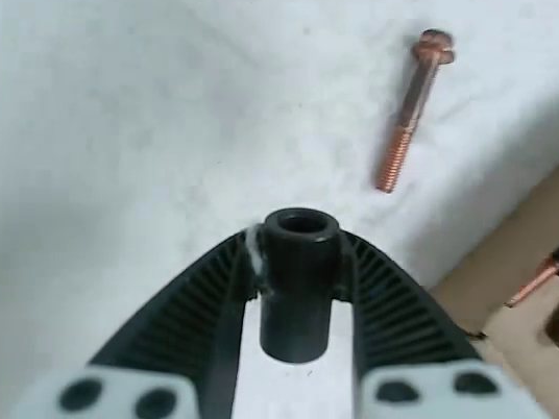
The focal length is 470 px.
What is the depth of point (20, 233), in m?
0.172
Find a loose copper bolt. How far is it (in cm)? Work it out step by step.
Position in the image: (412, 111)
Opposite edges: (373, 182), (443, 31)
Size in pixels = √((443 - 373)² + (182 - 31)²) = 166 px
True size ≈ 6.9 cm
Depth = focal length × true size / size in pixels = 470 × 6.9 / 166 = 19.5 cm
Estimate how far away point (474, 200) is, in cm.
20.7
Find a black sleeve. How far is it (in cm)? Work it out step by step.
Position in the image: (300, 284)
Opposite edges: (297, 208), (297, 363)
Size in pixels = 363 - 208 = 155 px
True size ≈ 4.1 cm
Depth = focal length × true size / size in pixels = 470 × 4.1 / 155 = 12.4 cm
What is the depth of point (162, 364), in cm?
8.2
